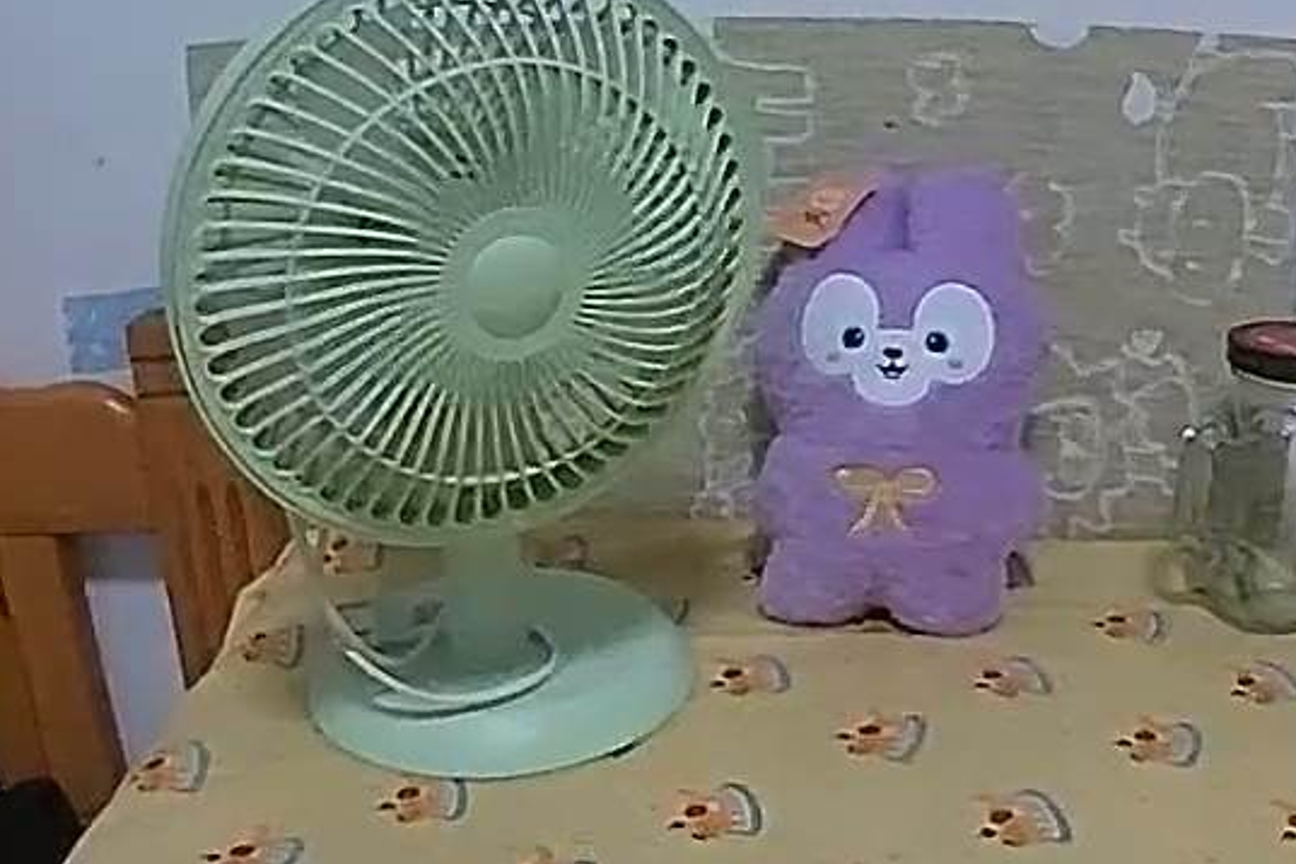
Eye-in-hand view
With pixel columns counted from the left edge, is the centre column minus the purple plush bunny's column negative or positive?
negative
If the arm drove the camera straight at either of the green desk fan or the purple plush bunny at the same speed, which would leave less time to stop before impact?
the green desk fan
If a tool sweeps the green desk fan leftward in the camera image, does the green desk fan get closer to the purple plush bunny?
no
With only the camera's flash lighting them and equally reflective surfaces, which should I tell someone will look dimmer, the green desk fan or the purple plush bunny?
the purple plush bunny
